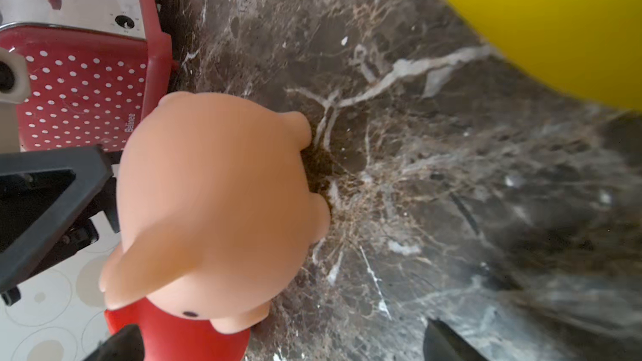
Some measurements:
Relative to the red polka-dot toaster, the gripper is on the right.
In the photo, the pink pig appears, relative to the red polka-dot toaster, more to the right.
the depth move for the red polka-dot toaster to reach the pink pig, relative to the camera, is closer
